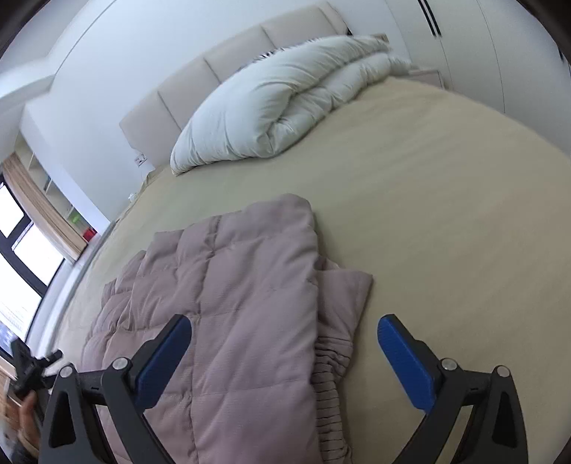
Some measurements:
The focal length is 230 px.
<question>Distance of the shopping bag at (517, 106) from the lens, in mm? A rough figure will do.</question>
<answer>I can't spot any shopping bag.</answer>
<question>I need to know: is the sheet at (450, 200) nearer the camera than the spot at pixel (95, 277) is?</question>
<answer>Yes</answer>
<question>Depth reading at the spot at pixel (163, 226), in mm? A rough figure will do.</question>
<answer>Approximately 546 millimetres</answer>
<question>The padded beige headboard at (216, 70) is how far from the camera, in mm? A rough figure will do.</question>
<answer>Approximately 1101 millimetres</answer>
